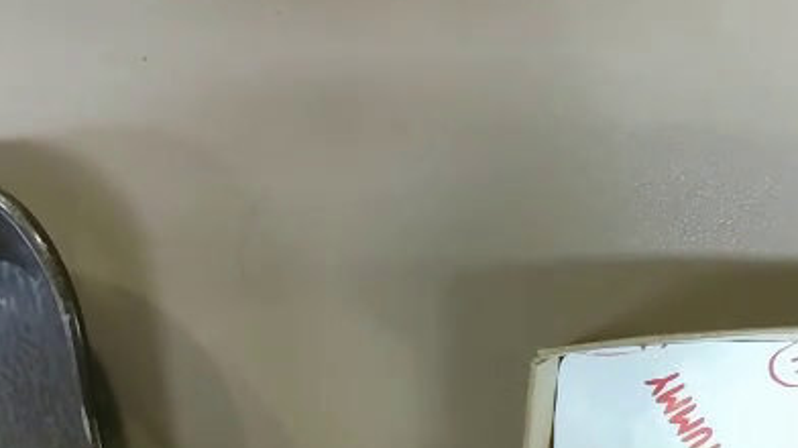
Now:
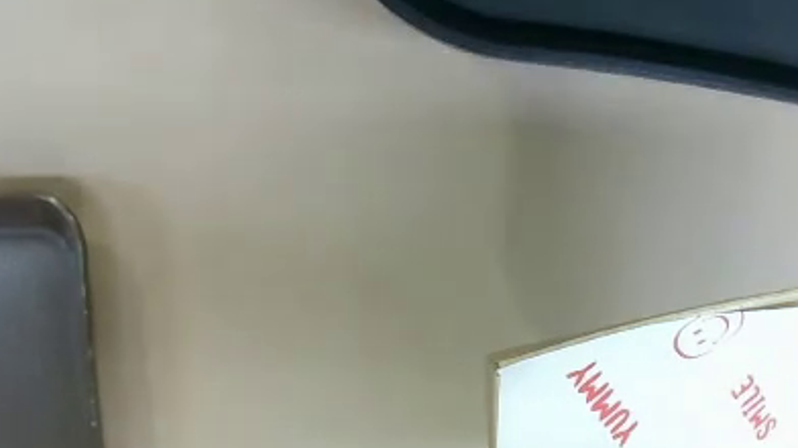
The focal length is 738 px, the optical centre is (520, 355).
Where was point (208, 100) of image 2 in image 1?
out of view
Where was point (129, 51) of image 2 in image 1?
out of view
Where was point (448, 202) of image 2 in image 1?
out of view
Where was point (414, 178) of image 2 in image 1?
out of view
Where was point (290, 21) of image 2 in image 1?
out of view
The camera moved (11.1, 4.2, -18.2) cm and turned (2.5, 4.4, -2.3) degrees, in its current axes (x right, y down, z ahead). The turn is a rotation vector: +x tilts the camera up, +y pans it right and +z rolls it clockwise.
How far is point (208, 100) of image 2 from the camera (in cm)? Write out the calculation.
In image 1: out of view, so can't triangulate
Depth by eye ≈ 29.9 cm
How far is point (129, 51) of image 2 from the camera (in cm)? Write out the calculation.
In image 1: out of view, so can't triangulate
Depth by eye ≈ 28.6 cm
